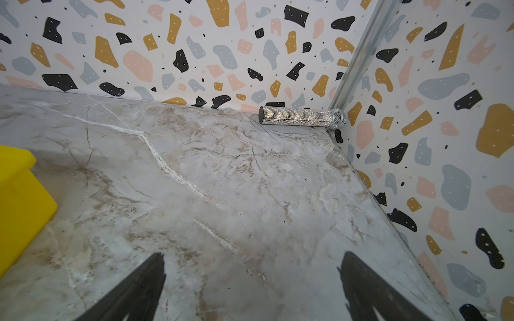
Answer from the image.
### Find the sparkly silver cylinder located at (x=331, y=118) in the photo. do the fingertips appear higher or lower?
Lower

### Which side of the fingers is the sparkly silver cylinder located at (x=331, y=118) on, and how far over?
Right: 19.8 cm

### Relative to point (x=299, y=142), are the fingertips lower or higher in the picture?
Lower

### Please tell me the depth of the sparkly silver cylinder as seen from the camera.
44.6 cm

